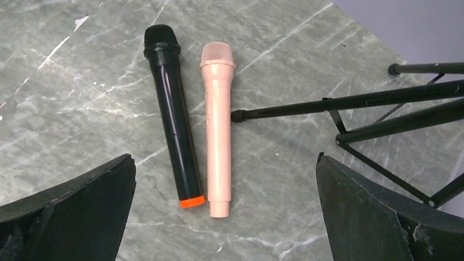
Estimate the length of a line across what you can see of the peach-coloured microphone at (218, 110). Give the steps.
True size ~ 23.1 cm
Edges: (218, 42), (218, 217)
Size in pixels = 217 - 42 = 175 px
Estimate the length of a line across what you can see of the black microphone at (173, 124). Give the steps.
True size ~ 23.9 cm
Edges: (158, 25), (187, 207)
Size in pixels = sqrt((187 - 158)**2 + (207 - 25)**2) = 184 px
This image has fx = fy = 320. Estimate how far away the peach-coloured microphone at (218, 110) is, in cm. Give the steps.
Depth = focal length * true size / size in pixels = 320 * 23.1 / 175 = 42.2 cm
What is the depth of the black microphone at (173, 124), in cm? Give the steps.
Depth = focal length * true size / size in pixels = 320 * 23.9 / 184 = 41.6 cm
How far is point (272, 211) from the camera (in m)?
0.445
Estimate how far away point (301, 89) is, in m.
0.488
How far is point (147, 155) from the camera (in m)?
0.424
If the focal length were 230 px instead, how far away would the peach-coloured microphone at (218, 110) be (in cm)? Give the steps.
Depth = focal length * true size / size in pixels = 230 * 23.1 / 175 = 30.4 cm
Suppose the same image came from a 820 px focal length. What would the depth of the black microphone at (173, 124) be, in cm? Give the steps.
Depth = focal length * true size / size in pixels = 820 * 23.9 / 184 = 106.5 cm
